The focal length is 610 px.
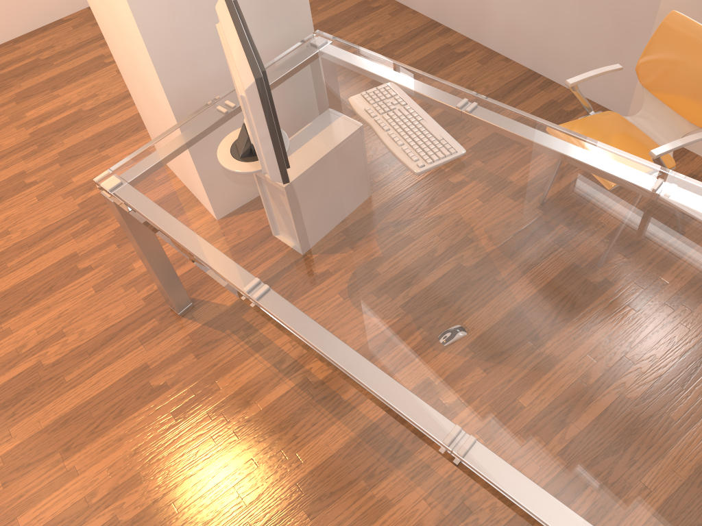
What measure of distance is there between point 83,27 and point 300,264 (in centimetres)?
356

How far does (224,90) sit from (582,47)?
1.80m

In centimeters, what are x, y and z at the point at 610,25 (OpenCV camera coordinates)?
(121, -111, 284)

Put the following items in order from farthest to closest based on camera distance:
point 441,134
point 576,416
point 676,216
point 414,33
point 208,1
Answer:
point 414,33, point 208,1, point 441,134, point 676,216, point 576,416

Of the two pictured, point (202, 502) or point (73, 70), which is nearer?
point (202, 502)

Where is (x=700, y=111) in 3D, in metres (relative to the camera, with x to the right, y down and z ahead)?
(1.22, -0.53, 2.12)

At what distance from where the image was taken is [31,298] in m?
2.74

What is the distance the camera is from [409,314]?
1553mm

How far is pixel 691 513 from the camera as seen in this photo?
1.19 meters

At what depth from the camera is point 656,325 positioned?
145cm

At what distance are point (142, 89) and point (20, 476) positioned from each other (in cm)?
162

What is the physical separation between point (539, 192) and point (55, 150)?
9.15 ft

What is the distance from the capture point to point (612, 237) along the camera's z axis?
1638 millimetres

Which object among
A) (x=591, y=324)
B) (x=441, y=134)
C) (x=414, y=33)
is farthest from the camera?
(x=414, y=33)

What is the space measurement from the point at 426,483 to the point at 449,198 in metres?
0.95

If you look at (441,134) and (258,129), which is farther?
(441,134)

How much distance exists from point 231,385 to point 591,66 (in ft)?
7.64

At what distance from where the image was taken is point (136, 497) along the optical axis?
2.10 meters

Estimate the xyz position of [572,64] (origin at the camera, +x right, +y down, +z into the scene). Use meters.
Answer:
(1.14, -1.03, 3.14)

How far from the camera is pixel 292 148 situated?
6.64ft

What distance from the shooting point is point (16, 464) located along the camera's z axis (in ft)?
7.33

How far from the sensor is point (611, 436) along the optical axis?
1.30m
